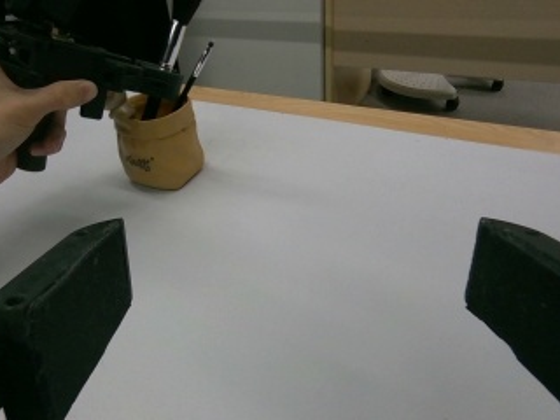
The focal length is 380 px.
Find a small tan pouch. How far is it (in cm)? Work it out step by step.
Position in the image: (160, 149)
Opposite edges: (119, 149), (196, 133)
Size in the image = √((196 − 119)² + (149 − 133)²) = 79 px
Real size ≈ 7.6 cm
Depth = focal length × real size ÷ size in the image = 380 × 7.6 ÷ 79 = 36.6 cm
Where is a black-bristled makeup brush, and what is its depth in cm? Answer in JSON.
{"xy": [181, 20], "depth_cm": 33.9}
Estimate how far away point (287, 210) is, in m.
0.338
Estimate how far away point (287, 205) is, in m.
0.344
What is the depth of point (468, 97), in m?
1.897
